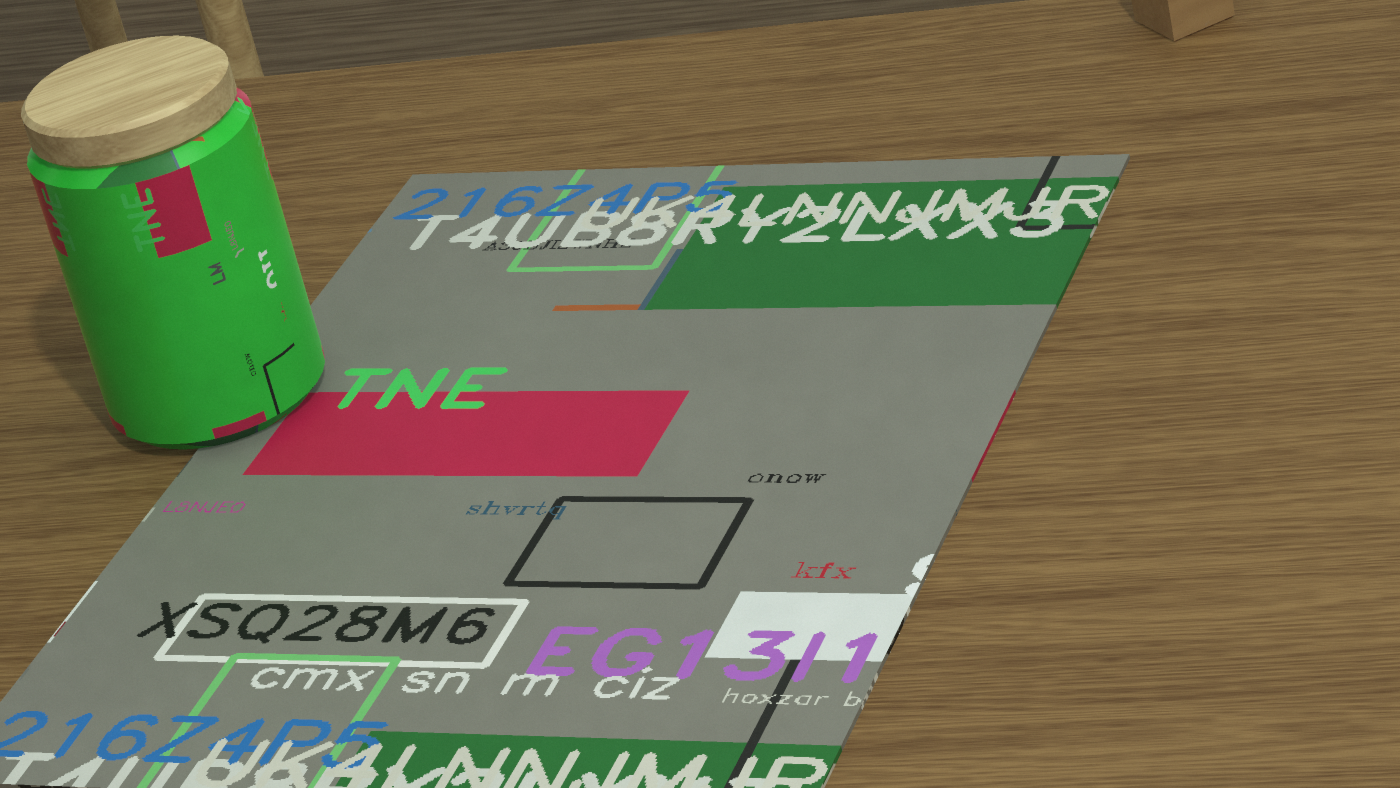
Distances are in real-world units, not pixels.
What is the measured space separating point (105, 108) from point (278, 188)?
229mm

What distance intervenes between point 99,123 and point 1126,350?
353 millimetres

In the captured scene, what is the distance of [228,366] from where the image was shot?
135.4cm

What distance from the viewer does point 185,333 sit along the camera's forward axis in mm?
1344

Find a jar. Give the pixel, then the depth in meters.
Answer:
(172, 242), 1.328 meters

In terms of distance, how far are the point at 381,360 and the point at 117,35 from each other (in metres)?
1.49

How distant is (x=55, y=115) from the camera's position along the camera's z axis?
4.355 feet

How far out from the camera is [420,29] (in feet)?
10.61

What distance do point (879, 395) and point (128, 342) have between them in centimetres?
26.1

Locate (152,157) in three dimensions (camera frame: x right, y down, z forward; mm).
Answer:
(-185, -80, 1318)

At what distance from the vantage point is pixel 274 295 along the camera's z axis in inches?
53.50

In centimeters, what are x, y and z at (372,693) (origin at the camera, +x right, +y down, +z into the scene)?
(-10.2, 9.3, 121.4)

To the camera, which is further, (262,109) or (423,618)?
(262,109)

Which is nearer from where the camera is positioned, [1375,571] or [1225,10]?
[1375,571]

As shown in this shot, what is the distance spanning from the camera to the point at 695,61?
157.2cm

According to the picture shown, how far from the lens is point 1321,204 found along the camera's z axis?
53.65 inches

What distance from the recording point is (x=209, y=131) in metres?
1.33

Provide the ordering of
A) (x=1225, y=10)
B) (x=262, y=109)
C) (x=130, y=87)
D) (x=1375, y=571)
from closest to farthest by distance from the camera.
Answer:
(x=1375, y=571) → (x=130, y=87) → (x=1225, y=10) → (x=262, y=109)
